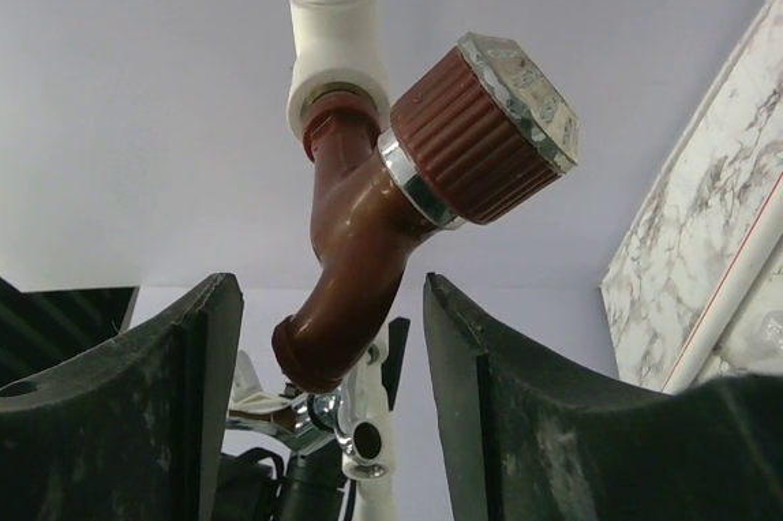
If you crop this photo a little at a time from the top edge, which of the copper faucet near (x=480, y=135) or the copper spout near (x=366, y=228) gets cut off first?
The copper faucet.
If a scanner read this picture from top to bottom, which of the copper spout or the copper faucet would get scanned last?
The copper spout.
